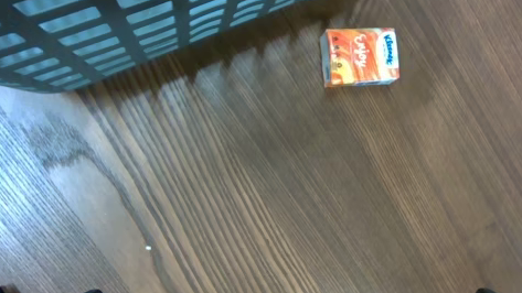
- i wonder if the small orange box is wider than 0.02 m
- yes
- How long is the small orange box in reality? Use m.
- 0.077 m
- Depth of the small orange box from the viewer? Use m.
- 0.346 m
